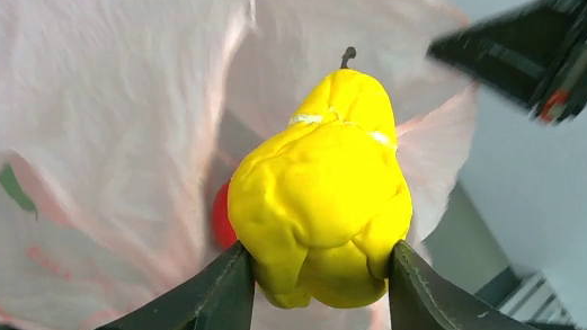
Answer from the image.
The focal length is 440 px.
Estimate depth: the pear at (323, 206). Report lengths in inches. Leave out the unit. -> 4.8
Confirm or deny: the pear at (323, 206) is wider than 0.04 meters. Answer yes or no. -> yes
